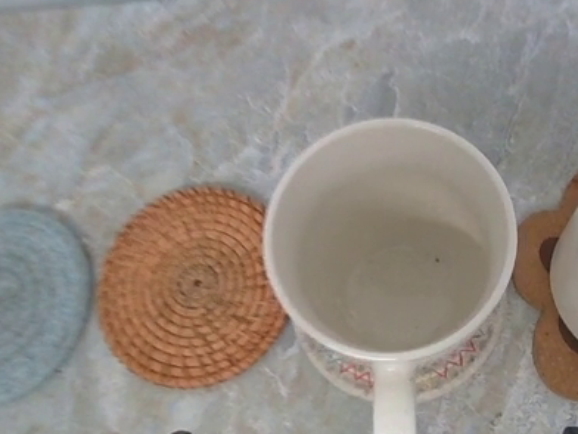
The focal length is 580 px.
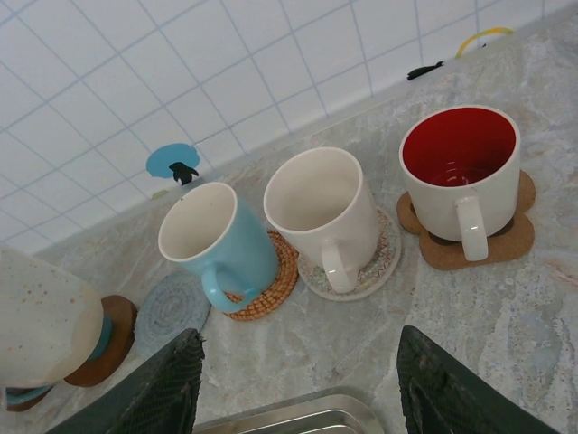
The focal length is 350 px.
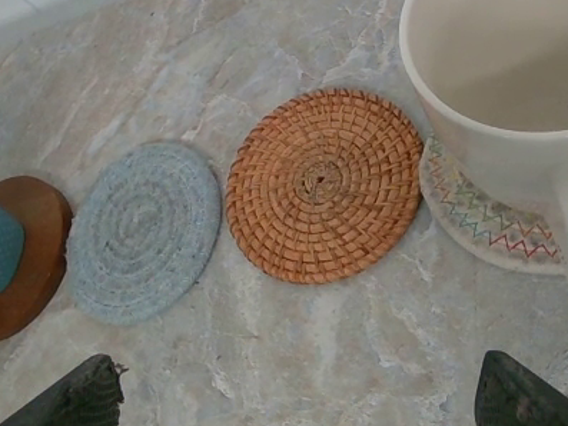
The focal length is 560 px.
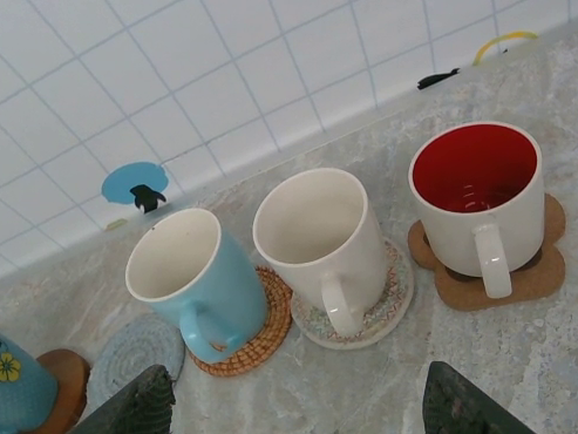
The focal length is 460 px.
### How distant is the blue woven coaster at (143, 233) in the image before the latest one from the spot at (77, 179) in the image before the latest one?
8.2 cm

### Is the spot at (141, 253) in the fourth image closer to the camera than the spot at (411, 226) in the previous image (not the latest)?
Nope

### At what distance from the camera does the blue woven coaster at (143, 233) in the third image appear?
32.0 cm

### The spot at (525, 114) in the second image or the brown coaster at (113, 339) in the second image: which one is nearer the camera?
The spot at (525, 114) in the second image

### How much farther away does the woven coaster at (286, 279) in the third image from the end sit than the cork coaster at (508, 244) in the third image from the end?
7.5 cm

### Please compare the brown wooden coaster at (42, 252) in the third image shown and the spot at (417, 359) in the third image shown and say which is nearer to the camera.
The spot at (417, 359) in the third image shown

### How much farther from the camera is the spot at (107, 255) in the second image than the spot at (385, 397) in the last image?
21.5 cm

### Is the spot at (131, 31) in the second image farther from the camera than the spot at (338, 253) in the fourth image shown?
Yep

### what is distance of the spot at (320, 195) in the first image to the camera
21.3 cm

